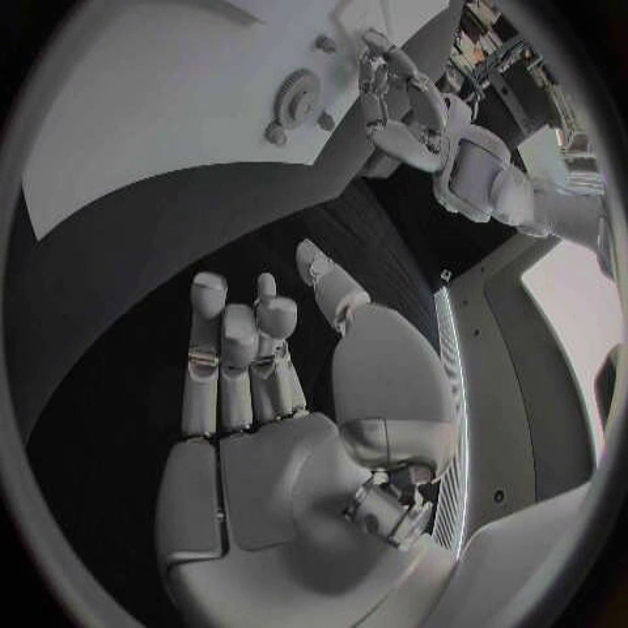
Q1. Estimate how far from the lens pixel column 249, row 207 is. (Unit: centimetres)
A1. 27.5 cm

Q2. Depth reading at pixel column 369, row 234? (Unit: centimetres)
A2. 206.9 cm

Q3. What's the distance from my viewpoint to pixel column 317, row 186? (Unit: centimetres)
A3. 45.5 cm

